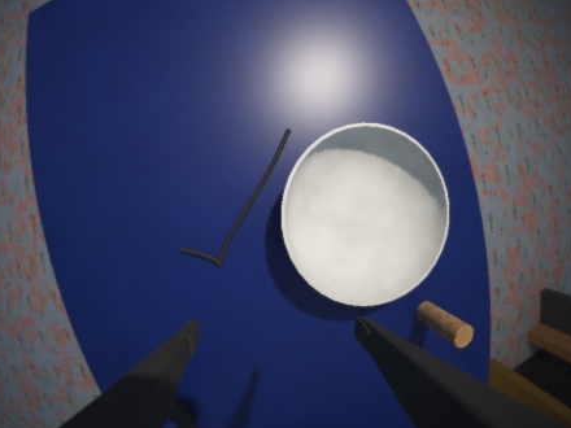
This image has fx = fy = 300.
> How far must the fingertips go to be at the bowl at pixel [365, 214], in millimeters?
Roughly 215 mm.
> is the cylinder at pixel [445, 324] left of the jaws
Nope.
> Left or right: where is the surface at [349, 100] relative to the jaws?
Right.
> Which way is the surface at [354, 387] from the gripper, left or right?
Right.
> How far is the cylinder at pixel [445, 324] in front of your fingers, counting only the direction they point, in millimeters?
Roughly 118 mm.
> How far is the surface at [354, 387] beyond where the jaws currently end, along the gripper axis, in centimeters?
Roughly 18.3 cm.
